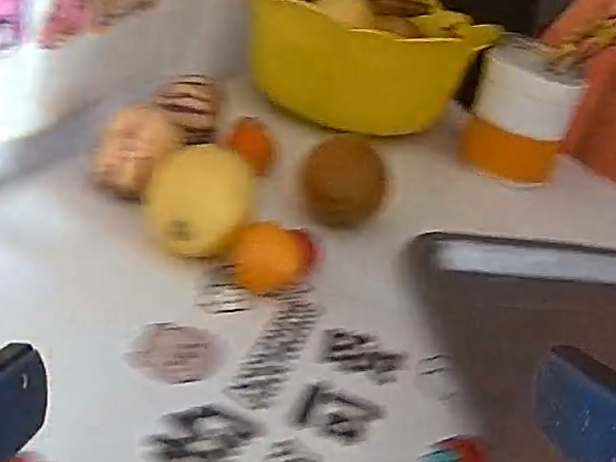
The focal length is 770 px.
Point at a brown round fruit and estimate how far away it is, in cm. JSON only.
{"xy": [344, 174], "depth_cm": 44.1}
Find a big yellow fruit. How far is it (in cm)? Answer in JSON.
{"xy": [201, 192], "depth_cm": 36.6}
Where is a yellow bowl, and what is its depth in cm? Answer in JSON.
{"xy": [362, 81], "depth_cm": 55.3}
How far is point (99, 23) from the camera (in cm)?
42.8
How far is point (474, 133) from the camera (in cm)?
59.9
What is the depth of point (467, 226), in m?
0.500
